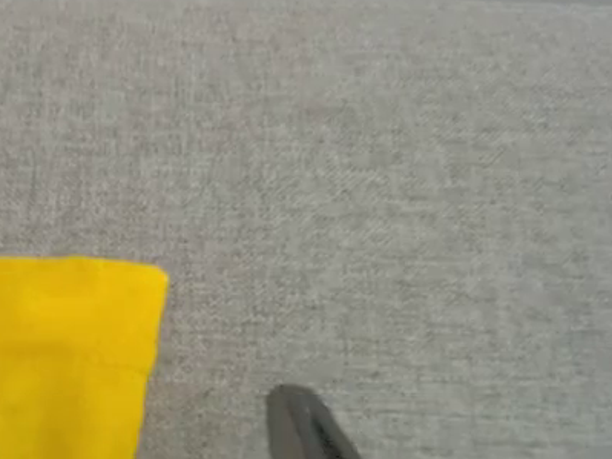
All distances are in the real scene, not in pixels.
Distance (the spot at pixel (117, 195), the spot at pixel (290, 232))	3.6 centimetres.
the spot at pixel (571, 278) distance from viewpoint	16.9 centimetres.
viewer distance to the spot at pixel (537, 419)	15.2 centimetres.
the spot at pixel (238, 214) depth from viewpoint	15.9 centimetres.
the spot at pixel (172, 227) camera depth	15.4 centimetres.
